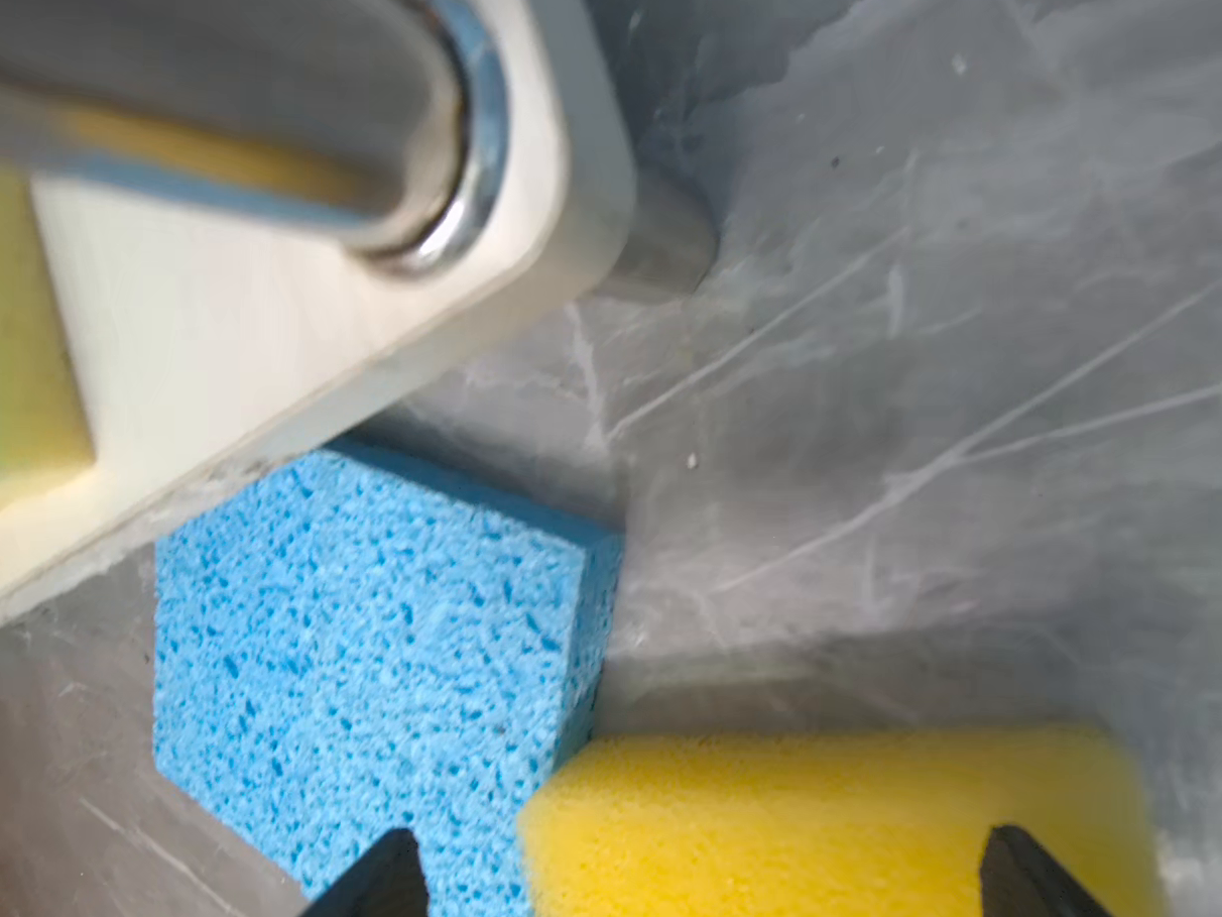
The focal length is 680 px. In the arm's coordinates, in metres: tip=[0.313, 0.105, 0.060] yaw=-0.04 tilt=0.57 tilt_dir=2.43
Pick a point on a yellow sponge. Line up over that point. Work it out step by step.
Yellow sponge: pixel (754, 878)
Spot straight below the gripper: (767, 760)
Offset right in the picture ~ 0.001 m
Offset up in the picture ~ -0.017 m
Picture right, in the arm's axes = (cos(yaw), sin(yaw)) = (cos(-0.04), sin(-0.04)) = (0.999, -0.040)
Picture up, in the arm's axes = (-sin(yaw), cos(yaw)) = (0.040, 0.999)
Move = offset right * picture right + offset up * picture up = 0.001 * (0.999, -0.040) + (-0.017) * (0.040, 0.999) = (0.000, -0.017) m
Target = tip + move = (0.313, 0.105) + (0.000, -0.017) = (0.313, 0.088) m
Length of the move = sqrt(0.000**2 + (-0.017)**2) = 0.017 m
Lined up already (within 0.02 m)? 0.017 < 0.02, so yes
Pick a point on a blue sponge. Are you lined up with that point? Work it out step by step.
Blue sponge: pixel (384, 608)
Spot straight below the gripper: (767, 760)
Offset right in the picture ~ -0.102 m
Offset up in the picture ~ 0.011 m
Picture right, in the arm's axes = (cos(yaw), sin(yaw)) = (cos(-0.04), sin(-0.04)) = (0.999, -0.040)
Picture up, in the arm's axes = (-sin(yaw), cos(yaw)) = (0.040, 0.999)
Move = offset right * picture right + offset up * picture up = -0.102 * (0.999, -0.040) + 0.011 * (0.040, 0.999) = (-0.101, 0.015) m
Target = tip + move = (0.313, 0.105) + (-0.101, 0.015) = (0.212, 0.120) m
Length of the move = sqrt((-0.101)**2 + 0.015**2) = 0.102 m
Lined up (within 0.02 m)? 0.102 >= 0.02, so no
